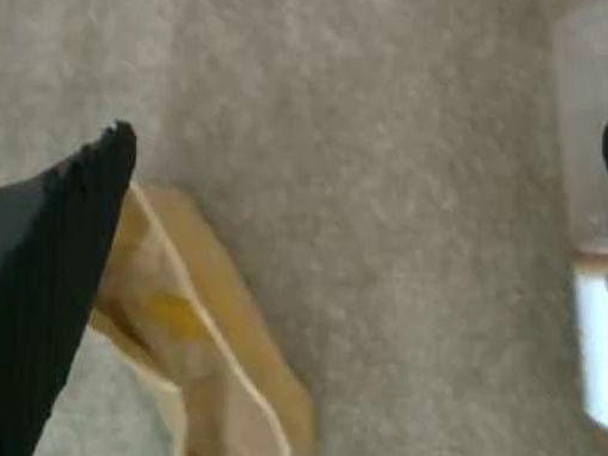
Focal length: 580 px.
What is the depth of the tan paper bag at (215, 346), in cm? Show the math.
Physical size ≈ 6.9 cm
Endpoints: (140, 379), (267, 324)
Size in the image = √((267 − 140)² + (379 − 324)²) = 138 px
Depth = focal length × physical size / size in the image = 580 × 6.9 / 138 = 29.0 cm
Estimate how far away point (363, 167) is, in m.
0.326
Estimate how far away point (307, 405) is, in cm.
31.6
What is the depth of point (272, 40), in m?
0.351
